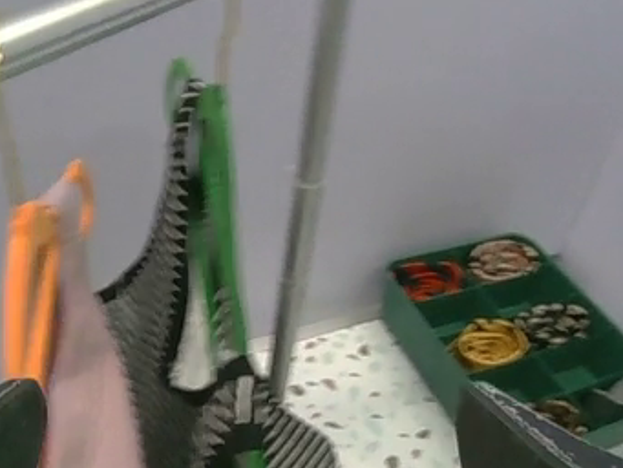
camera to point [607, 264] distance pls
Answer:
1.054 metres
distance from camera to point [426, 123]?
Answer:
0.804 metres
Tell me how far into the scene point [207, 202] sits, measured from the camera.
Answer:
0.403 metres
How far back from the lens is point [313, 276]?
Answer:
0.874 metres
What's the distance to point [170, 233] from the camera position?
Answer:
0.450 metres
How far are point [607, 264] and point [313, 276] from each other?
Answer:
0.468 metres
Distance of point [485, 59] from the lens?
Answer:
0.786 metres
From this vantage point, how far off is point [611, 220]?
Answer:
1.038 metres
